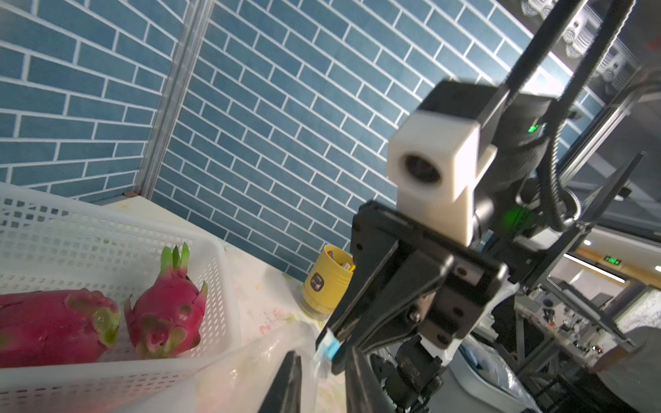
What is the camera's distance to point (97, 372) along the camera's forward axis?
7.86 inches

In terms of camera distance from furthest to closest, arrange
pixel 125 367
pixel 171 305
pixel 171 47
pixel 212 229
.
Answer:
pixel 212 229
pixel 171 47
pixel 171 305
pixel 125 367

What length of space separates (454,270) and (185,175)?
2.373 ft

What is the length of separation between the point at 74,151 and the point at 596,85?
1208mm

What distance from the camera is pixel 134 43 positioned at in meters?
0.446

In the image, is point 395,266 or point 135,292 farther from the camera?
point 135,292

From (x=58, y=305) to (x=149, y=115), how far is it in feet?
1.636

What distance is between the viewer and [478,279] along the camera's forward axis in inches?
5.42

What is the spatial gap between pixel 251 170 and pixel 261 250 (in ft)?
0.773

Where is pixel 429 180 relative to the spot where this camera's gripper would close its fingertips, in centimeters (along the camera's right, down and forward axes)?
(4.9, -6.8, 1.2)

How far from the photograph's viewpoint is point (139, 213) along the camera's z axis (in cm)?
56.6

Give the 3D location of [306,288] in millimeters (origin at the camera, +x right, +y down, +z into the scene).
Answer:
(-42, 160, 587)

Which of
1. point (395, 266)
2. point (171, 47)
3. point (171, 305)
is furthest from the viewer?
point (171, 47)

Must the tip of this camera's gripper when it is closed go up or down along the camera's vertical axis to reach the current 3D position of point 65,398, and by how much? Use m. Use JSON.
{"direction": "down", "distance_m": 0.109}

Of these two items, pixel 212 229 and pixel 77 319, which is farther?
pixel 212 229

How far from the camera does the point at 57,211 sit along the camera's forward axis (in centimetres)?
32.4

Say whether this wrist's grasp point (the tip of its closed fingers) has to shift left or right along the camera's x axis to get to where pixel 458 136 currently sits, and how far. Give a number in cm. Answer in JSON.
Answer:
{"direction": "right", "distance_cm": 5.4}

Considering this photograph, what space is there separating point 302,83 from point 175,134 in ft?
1.206

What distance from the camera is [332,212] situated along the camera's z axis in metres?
0.692

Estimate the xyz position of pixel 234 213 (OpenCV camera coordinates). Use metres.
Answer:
(-0.266, -0.021, 0.697)

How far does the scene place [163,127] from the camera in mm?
606

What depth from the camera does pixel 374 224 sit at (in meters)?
0.163

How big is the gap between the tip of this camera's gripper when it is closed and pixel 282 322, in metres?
0.458

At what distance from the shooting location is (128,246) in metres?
0.380

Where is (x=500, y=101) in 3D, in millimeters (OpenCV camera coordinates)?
(74, -47, 96)

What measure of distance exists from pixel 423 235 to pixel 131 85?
0.635 metres

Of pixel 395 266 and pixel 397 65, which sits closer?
pixel 395 266
